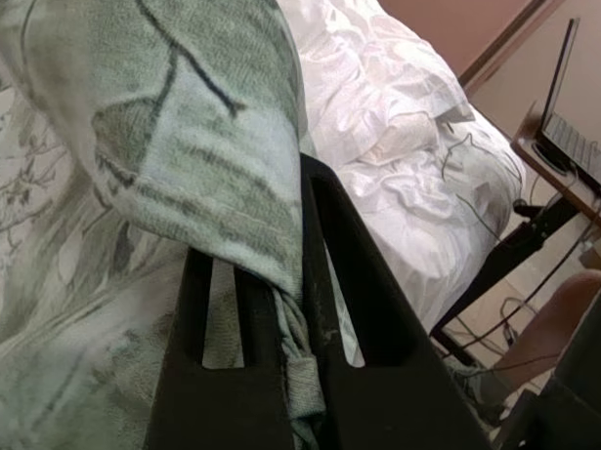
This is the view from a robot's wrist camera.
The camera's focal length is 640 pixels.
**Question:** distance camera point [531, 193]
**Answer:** 155.2 cm

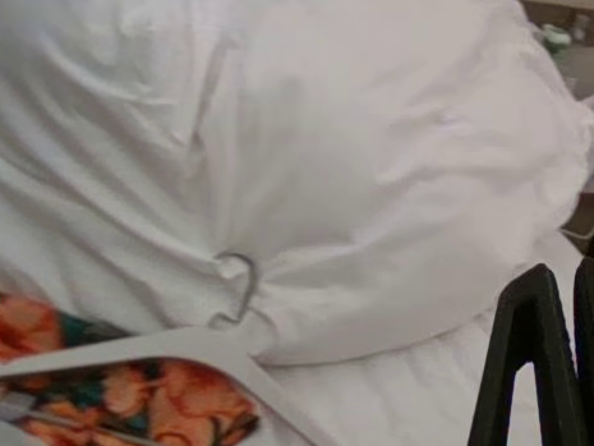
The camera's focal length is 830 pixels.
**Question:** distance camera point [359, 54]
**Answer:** 101.4 cm

